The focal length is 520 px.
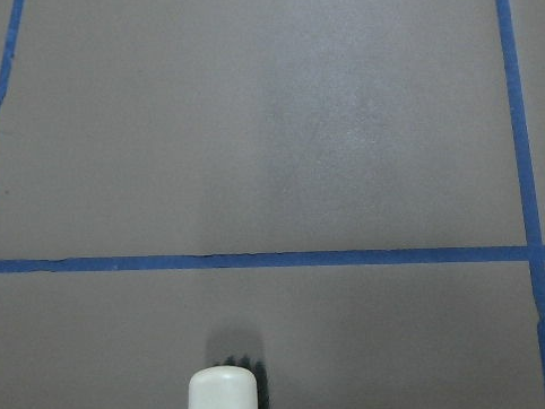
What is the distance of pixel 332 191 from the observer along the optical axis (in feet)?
1.216

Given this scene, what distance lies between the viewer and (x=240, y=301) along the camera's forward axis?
0.358 meters

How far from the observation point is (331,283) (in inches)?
13.87

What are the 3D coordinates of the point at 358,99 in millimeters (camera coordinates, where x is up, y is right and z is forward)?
(78, 64, 388)

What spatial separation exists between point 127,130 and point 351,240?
0.627 ft

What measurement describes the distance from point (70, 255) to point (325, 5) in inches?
10.74

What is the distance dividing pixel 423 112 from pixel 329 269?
0.134 m

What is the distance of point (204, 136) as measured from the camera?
1.304 feet

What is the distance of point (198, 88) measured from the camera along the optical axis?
409mm

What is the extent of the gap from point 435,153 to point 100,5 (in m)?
0.301

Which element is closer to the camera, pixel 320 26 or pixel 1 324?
pixel 1 324

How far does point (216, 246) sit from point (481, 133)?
20.4 cm

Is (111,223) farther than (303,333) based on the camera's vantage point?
Yes

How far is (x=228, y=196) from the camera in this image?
0.381 m

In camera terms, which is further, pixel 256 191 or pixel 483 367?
pixel 256 191

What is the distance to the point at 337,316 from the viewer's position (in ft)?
1.133

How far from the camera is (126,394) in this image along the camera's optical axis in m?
0.351

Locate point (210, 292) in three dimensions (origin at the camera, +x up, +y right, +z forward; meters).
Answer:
(-0.061, -0.042, 0.363)

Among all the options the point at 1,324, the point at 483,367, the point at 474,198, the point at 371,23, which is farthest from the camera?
the point at 371,23

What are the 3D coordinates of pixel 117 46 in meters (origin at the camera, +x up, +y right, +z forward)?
(0.128, -0.126, 0.431)

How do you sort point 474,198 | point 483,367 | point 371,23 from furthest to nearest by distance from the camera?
point 371,23, point 474,198, point 483,367

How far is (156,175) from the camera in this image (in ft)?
1.291

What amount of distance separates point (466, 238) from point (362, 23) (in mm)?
185
